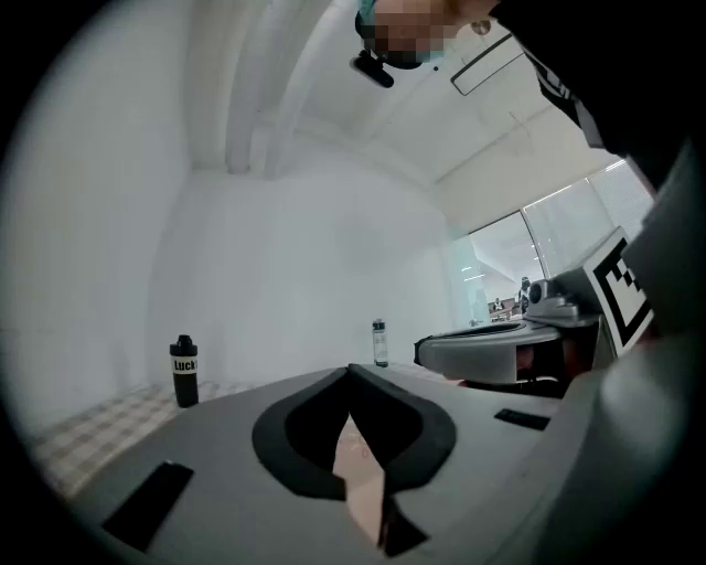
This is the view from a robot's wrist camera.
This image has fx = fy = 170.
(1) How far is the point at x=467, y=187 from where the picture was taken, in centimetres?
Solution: around 217.7 centimetres
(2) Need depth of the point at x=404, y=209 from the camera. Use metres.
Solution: around 1.616 metres
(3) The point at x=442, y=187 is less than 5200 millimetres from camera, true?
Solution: yes
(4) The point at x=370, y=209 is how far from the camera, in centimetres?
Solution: around 131.0 centimetres
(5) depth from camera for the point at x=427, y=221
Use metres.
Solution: around 1.818 metres
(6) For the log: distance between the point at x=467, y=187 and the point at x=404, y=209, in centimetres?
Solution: around 165.0 centimetres
